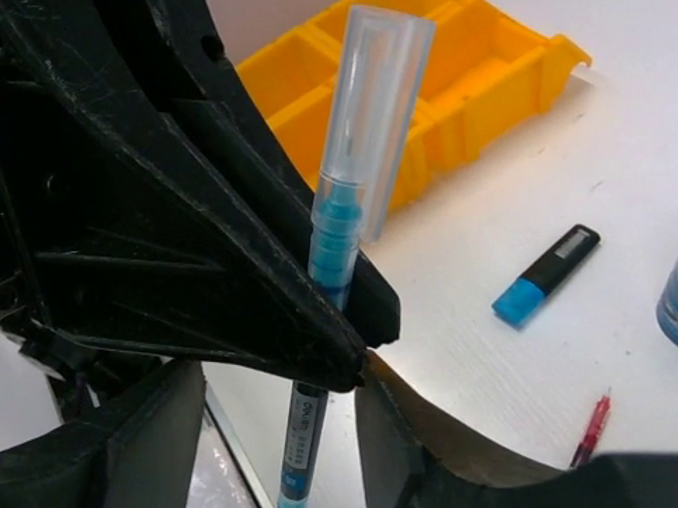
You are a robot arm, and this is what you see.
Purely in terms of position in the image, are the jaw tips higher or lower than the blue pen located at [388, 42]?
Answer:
lower
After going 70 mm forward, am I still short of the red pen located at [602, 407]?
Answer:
yes
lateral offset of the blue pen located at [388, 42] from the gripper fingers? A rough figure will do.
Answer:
right 21 mm
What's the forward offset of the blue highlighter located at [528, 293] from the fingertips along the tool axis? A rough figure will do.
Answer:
roughly 195 mm
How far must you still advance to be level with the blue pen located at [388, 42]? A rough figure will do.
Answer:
roughly 10 mm
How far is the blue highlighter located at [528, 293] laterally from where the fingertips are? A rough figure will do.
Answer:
right 184 mm
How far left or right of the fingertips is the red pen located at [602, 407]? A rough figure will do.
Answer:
right 216 mm
